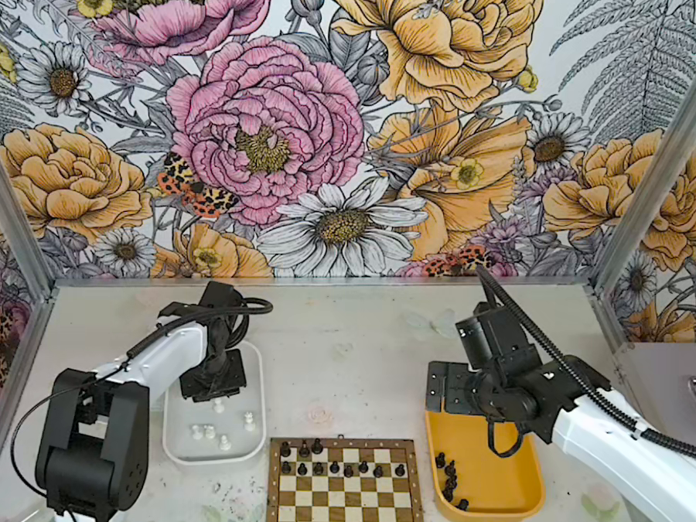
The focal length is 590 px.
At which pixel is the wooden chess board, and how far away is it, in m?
(323, 493), 0.920 m
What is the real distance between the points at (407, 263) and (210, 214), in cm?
43.0
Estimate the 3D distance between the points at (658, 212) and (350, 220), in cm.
57.8
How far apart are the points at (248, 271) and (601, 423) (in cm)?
86.6
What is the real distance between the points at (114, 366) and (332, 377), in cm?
55.1
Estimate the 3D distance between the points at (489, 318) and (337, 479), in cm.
41.9
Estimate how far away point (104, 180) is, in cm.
110.1
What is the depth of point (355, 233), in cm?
120.1
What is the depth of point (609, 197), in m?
1.138
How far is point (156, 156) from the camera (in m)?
1.062
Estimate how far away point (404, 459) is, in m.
0.964
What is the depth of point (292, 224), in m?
1.177
